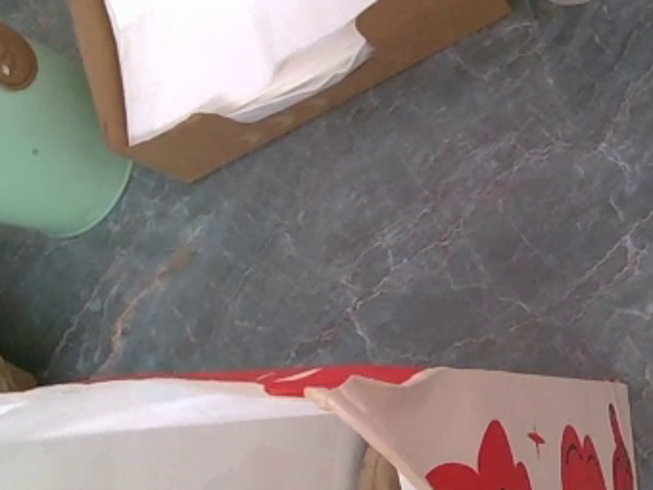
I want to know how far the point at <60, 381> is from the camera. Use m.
0.475m.
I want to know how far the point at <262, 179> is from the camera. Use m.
0.424m.
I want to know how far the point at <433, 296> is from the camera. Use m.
0.357m.
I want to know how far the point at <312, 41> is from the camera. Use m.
0.361m.
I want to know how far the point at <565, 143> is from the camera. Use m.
0.337m.
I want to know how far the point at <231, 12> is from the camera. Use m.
0.397m.
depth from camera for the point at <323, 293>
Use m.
0.390m.
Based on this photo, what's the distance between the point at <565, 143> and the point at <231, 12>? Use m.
0.179m.
